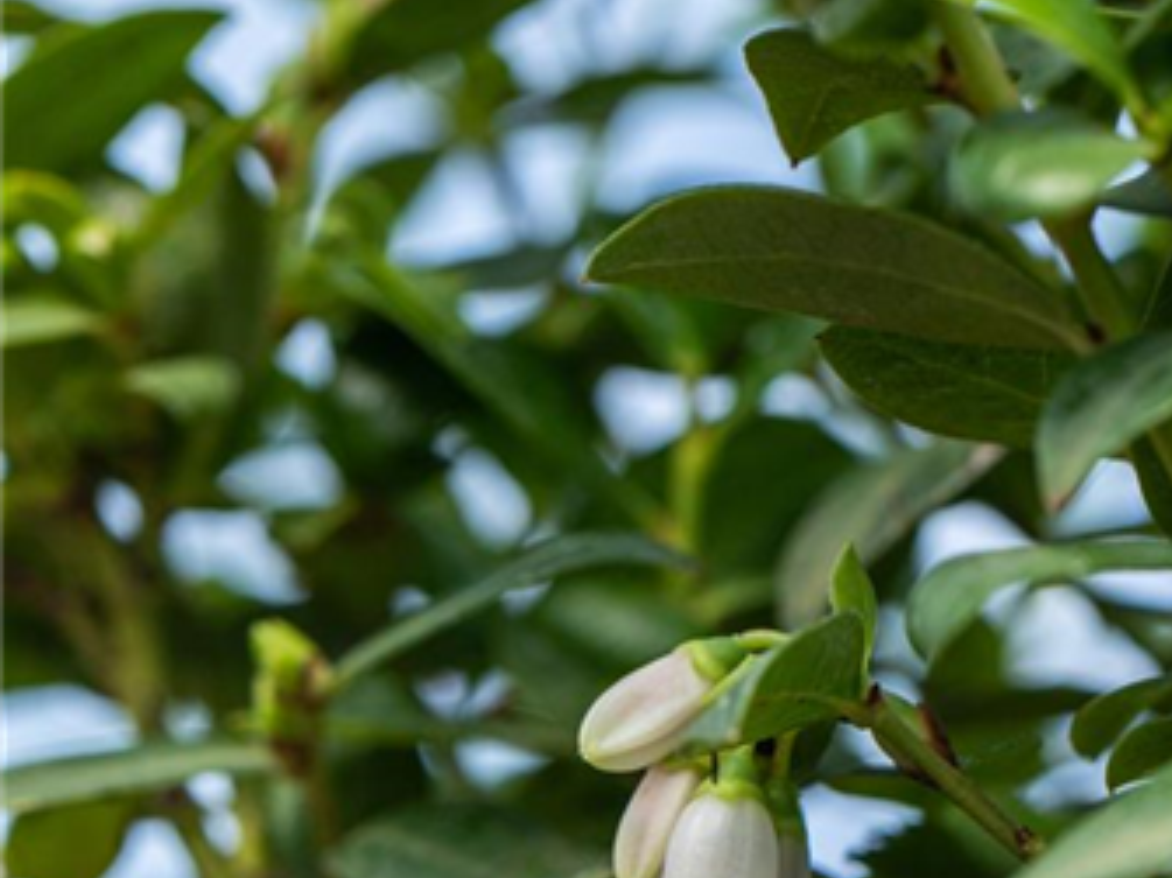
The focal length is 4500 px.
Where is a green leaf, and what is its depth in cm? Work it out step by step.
Position in the image: (830, 267)
Edge pixels: (610, 236), (1061, 309)
Size in pixels = sqrt((1061 - 610)^2 + (309 - 236)^2) = 457 px
True size ≈ 2.3 cm
Distance from the camera = focal length * true size / size in pixels = 4500 * 2.3 / 457 = 22.6 cm
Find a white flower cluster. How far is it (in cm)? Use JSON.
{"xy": [701, 816], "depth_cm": 23.9}
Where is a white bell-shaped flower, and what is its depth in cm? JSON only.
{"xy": [722, 869], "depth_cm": 23.9}
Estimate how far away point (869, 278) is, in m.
0.23
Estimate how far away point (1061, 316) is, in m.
0.23
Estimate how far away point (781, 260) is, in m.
0.23
